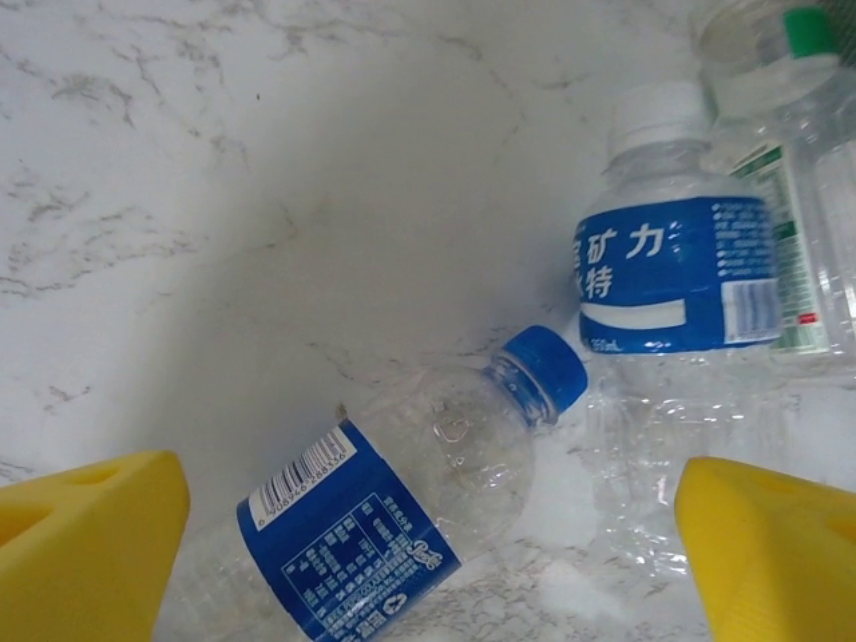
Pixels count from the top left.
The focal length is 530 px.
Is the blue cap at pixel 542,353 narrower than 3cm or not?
yes
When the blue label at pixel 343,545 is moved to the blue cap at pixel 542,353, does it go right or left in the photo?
right
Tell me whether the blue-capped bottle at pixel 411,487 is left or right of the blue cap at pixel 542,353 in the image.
left
